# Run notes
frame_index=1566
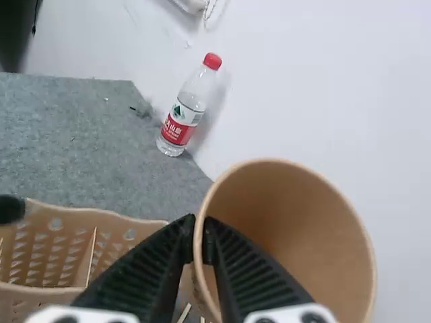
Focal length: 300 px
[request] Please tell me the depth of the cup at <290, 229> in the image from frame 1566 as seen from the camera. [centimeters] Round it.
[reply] Around 19 cm
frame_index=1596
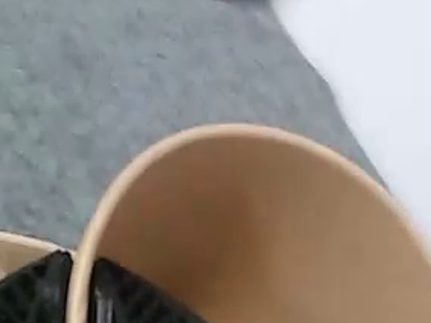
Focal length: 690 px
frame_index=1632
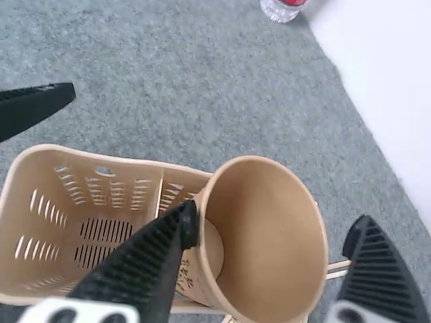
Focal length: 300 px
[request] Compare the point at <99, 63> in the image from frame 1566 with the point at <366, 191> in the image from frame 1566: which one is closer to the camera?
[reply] The point at <366, 191> in the image from frame 1566
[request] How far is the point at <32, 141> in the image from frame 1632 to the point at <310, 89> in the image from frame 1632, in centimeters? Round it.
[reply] Around 40 cm
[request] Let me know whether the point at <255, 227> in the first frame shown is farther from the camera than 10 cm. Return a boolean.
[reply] True
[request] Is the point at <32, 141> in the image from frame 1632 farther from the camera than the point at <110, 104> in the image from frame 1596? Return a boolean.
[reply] False
